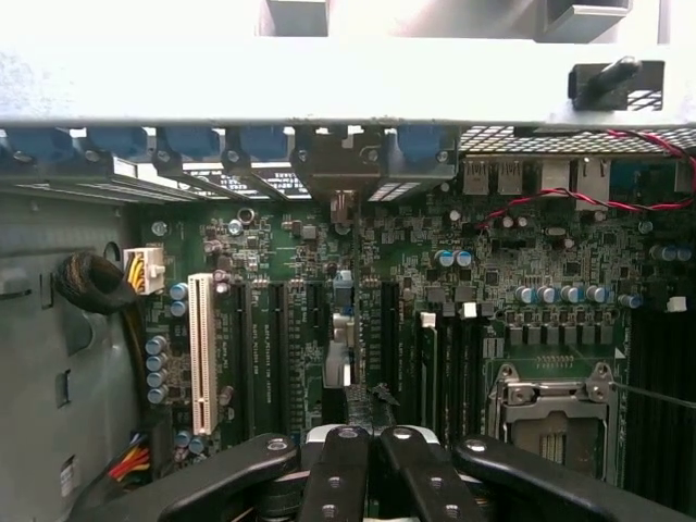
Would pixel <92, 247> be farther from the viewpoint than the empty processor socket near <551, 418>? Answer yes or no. No
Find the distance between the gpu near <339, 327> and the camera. 17.4 centimeters
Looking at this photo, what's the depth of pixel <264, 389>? 24.1 centimeters
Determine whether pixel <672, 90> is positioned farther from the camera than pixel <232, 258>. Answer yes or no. No
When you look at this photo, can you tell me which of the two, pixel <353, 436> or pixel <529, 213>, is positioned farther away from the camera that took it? Pixel <529, 213>
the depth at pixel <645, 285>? 24.2 centimeters
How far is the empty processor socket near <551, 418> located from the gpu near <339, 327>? 15.2 centimeters
